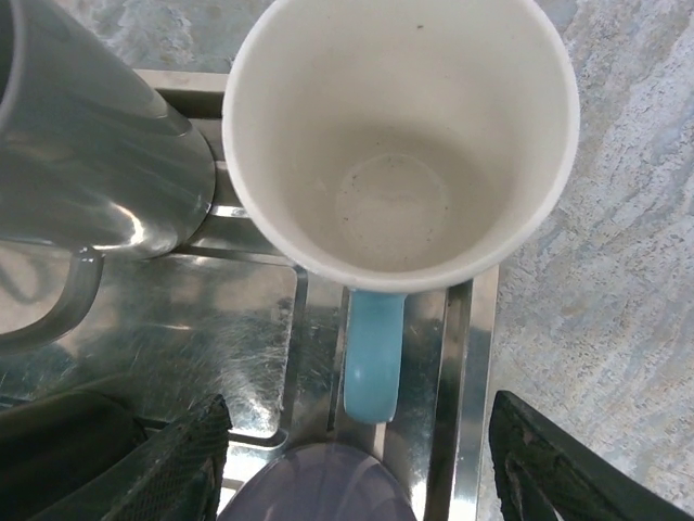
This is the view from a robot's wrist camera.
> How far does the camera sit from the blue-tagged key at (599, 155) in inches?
not in view
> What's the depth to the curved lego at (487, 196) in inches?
can't see any curved lego
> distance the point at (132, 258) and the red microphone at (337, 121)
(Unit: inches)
no red microphone in view
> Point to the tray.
(260, 315)
